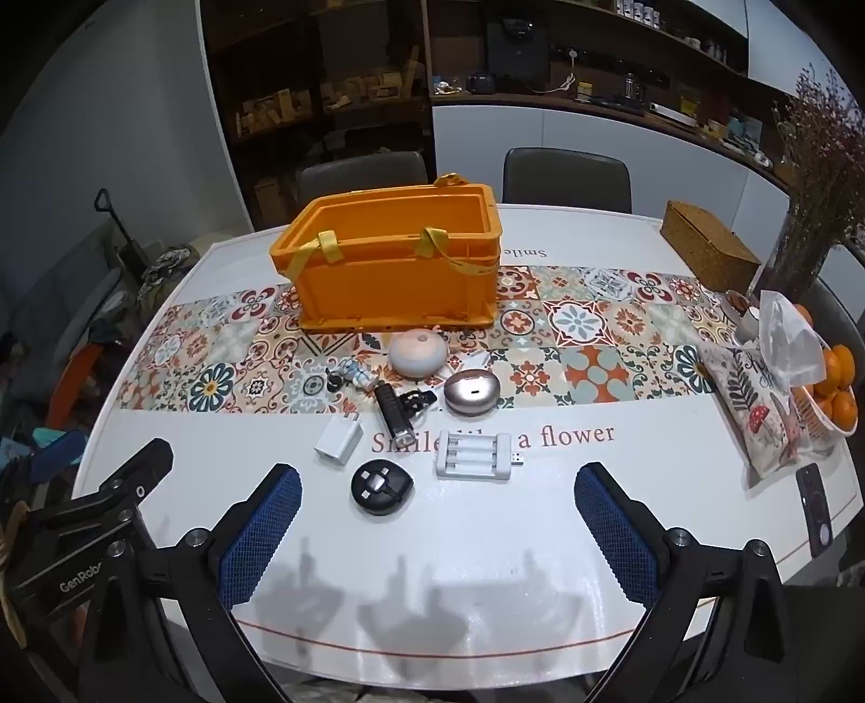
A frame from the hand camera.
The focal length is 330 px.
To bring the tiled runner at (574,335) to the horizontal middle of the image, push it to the left.
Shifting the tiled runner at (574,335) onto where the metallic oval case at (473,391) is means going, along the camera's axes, 16 cm left, 7 cm down and 8 cm back.
